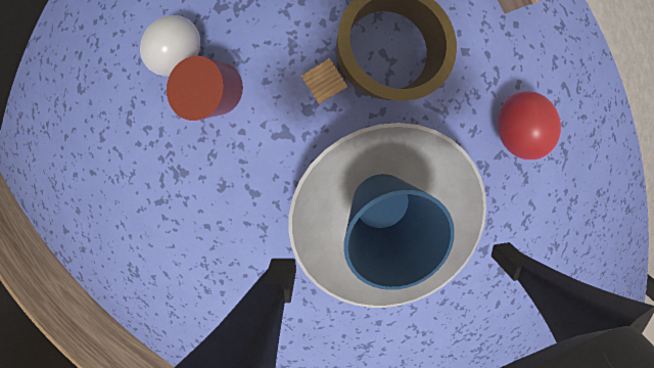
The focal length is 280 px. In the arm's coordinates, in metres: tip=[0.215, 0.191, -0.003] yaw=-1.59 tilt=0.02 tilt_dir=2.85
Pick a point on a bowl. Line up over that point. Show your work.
Bowl: pixel (367, 159)
Where the gripper would land: (376, 201)
Offset right in the image ≈ 0.004 m
Offset up in the image ≈ 0.010 m
Image right, in the arm's axes = (cos(yaw), sin(yaw)) = (cos(-1.59), sin(-1.59)) = (-0.019, -1.000)
Image up, in the arm's axes = (-sin(yaw), cos(yaw)) = (1.000, -0.019)
Move = offset right × image right + offset up × image up = 0.004 × (-0.019, -1.000) + 0.010 × (1.000, -0.019) = (0.010, -0.004) m
Goal = tip + move = (0.215, 0.191) + (0.010, -0.004) = (0.225, 0.187) m
Distance to move = √(0.010² + (-0.004)²) = 0.011 m
Already lined up (within 0.02 m)? 0.011 < 0.02, so yes
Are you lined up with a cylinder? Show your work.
Cylinder: pixel (203, 88)
Where the gripper would land: (376, 201)
Offset right in the image ≈ -0.126 m
Offset up in the image ≈ 0.082 m
Image right, in the arm's axes = (cos(yaw), sin(yaw)) = (cos(-1.59), sin(-1.59)) = (-0.019, -1.000)
Image up, in the arm's axes = (-sin(yaw), cos(yaw)) = (1.000, -0.019)
Move = offset right × image right + offset up × image up = -0.126 × (-0.019, -1.000) + 0.082 × (1.000, -0.019) = (0.084, 0.124) m
Goal = tip + move = (0.215, 0.191) + (0.084, 0.124) = (0.299, 0.315) m
Distance to move = √(0.084² + 0.124²) = 0.150 m
Lined up (within 0.02 m)? 0.150 ≥ 0.02, so no
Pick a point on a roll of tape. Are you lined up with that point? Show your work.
Roll of tape: pixel (431, 34)
Where the gripper would land: (376, 201)
Offset right in the image ≈ 0.061 m
Offset up in the image ≈ 0.125 m
Image right, in the arm's axes = (cos(yaw), sin(yaw)) = (cos(-1.59), sin(-1.59)) = (-0.019, -1.000)
Image up, in the arm's axes = (-sin(yaw), cos(yaw)) = (1.000, -0.019)
Move = offset right × image right + offset up × image up = 0.061 × (-0.019, -1.000) + 0.125 × (1.000, -0.019) = (0.124, -0.063) m
Goal = tip + move = (0.215, 0.191) + (0.124, -0.063) = (0.339, 0.128) m
Distance to move = √(0.124² + (-0.063)²) = 0.139 m
Lined up (within 0.02 m)? 0.139 ≥ 0.02, so no
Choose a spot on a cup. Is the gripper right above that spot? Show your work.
Cup: pixel (395, 233)
Where the gripper would land: (376, 201)
Offset right in the image ≈ 0.031 m
Offset up in the image ≈ -0.058 m
Image right, in the arm's axes = (cos(yaw), sin(yaw)) = (cos(-1.59), sin(-1.59)) = (-0.019, -1.000)
Image up, in the arm's axes = (-sin(yaw), cos(yaw)) = (1.000, -0.019)
Move = offset right × image right + offset up × image up = 0.031 × (-0.019, -1.000) + (-0.058) × (1.000, -0.019) = (-0.059, -0.030) m
Goal = tip + move = (0.215, 0.191) + (-0.059, -0.030) = (0.156, 0.161) m
Distance to move = √((-0.059)² + (-0.030)²) = 0.066 m
Lined up (within 0.02 m)? 0.066 ≥ 0.02, so no
